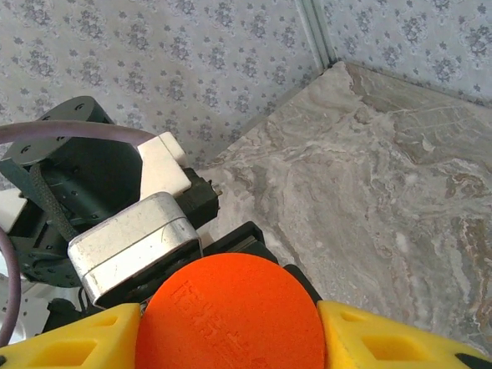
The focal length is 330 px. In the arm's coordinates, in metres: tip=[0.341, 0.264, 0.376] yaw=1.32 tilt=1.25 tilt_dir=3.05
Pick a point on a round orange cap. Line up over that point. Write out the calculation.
Round orange cap: pixel (230, 330)
Where the gripper would land: (229, 320)
Offset right in the picture ≈ 0.006 m
Offset up in the picture ≈ -0.007 m
Picture right, in the arm's axes = (cos(yaw), sin(yaw)) = (cos(1.32), sin(1.32)) = (0.248, 0.969)
Picture up, in the arm's axes = (-sin(yaw), cos(yaw)) = (-0.969, 0.248)
Move = offset right × picture right + offset up × picture up = 0.006 × (0.248, 0.969) + (-0.007) × (-0.969, 0.248) = (0.008, 0.004) m
New position = tip + move = (0.341, 0.264) + (0.008, 0.004) = (0.349, 0.268) m
Length of the move = √(0.008² + 0.004²) = 0.009 m
Lined up before the move (within 0.02 m)? 0.009 < 0.02, so yes
